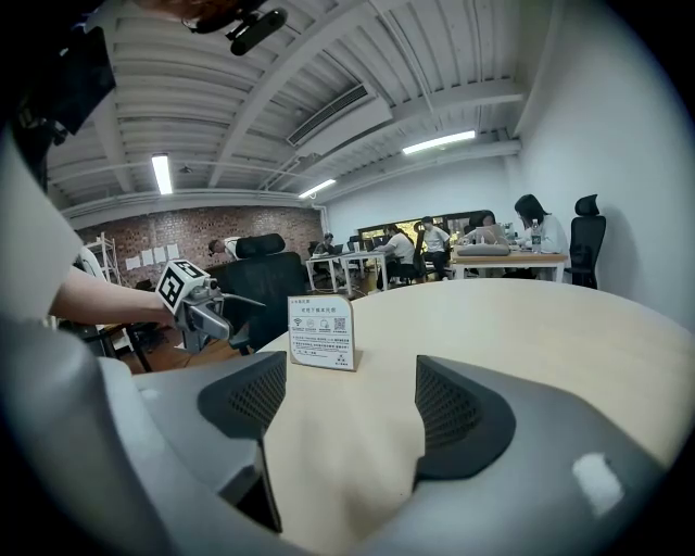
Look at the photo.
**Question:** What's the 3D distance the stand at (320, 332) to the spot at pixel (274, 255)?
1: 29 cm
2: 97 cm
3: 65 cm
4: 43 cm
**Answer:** 2

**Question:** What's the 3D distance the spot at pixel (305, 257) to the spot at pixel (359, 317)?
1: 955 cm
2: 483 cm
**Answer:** 2

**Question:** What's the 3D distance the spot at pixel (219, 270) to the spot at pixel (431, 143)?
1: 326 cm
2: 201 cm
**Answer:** 1

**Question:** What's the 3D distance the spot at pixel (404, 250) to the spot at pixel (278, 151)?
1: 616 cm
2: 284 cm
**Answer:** 2

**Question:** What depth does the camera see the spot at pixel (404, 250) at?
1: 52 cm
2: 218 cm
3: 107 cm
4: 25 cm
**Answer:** 2

